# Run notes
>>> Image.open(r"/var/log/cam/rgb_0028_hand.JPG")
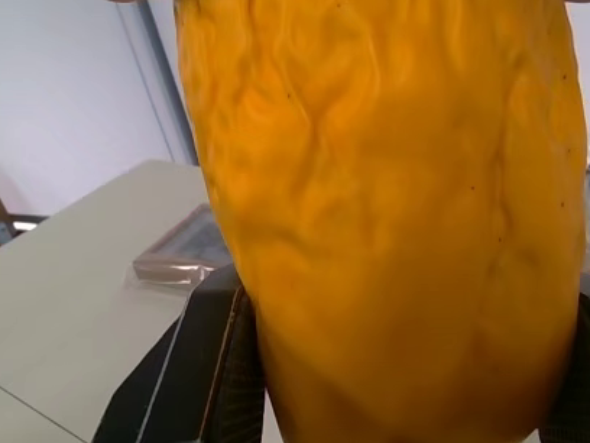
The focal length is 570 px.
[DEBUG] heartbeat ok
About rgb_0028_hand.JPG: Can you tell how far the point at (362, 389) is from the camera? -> approximately 6.5 cm
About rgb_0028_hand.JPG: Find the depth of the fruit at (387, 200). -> approximately 5.9 cm
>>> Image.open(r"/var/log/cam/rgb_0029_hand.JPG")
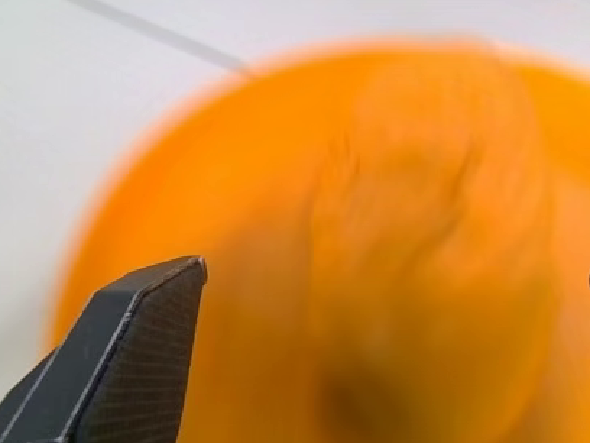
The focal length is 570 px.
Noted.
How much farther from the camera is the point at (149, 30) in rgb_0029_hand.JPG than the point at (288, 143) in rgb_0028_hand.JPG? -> 19.5 cm
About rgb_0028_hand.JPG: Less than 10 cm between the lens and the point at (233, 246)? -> yes
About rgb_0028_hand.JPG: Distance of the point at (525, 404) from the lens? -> approximately 6.9 cm
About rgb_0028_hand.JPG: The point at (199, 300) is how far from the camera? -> approximately 7.3 cm
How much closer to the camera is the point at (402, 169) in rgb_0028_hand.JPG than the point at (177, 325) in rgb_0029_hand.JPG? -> 3.0 cm
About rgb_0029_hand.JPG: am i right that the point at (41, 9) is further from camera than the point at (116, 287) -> yes
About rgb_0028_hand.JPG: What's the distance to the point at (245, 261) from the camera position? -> approximately 7.0 cm
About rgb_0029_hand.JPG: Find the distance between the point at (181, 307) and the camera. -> approximately 9.1 cm
